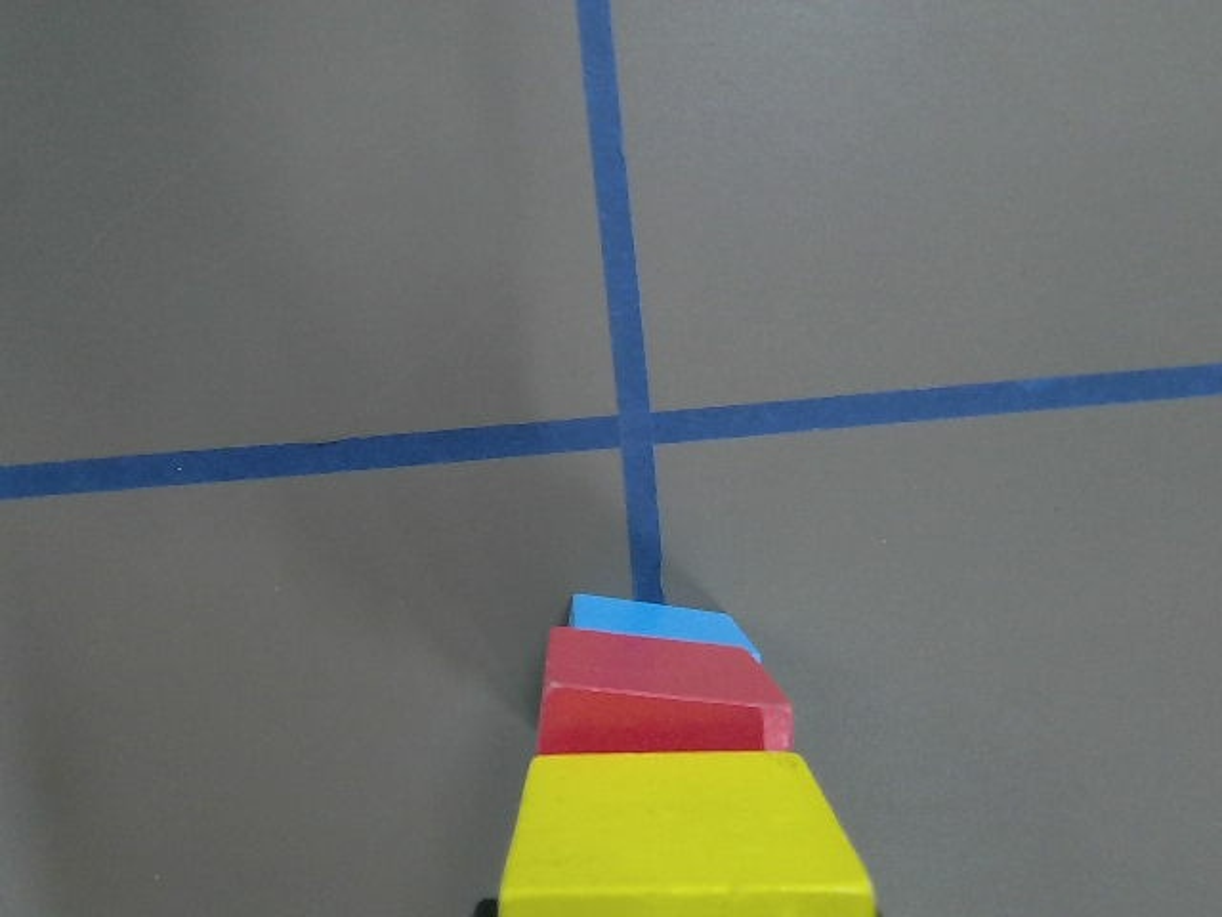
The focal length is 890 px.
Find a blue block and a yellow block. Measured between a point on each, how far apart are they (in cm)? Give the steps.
Blue block: pixel (657, 621), depth ~ 25.1 cm
Yellow block: pixel (676, 833), depth ~ 14.3 cm
Offset across the image ~ 1.5 cm
Depth offset = 25.1 - 14.3 = 10.8 cm
Straight-line distance = sqrt(offset across the image**2 + depth offset**2) = sqrt(1.5**2 + 10.8**2) = 10.9 cm
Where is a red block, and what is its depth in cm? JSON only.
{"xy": [657, 692], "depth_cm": 19.3}
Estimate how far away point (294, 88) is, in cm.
26.1
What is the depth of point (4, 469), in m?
0.262
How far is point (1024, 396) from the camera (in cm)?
27.8
